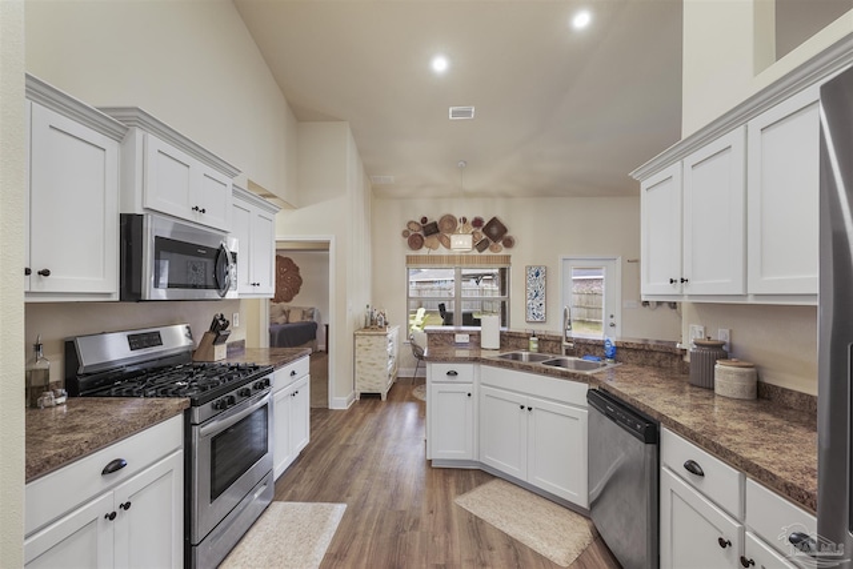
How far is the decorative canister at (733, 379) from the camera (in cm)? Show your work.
Opposite edges: (714, 379), (757, 379)
True size ~ 20.5 cm
Size in pixels = 757 - 714 = 43 px
Focal length ~ 370 px
Depth = focal length * true size / size in pixels = 370 * 20.5 / 43 = 176.4 cm
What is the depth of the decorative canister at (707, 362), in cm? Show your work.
Opposite edges: (708, 338), (708, 389)
True size ~ 26.7 cm
Size in pixels = 389 - 338 = 51 px
Depth = focal length * true size / size in pixels = 370 * 26.7 / 51 = 193.7 cm
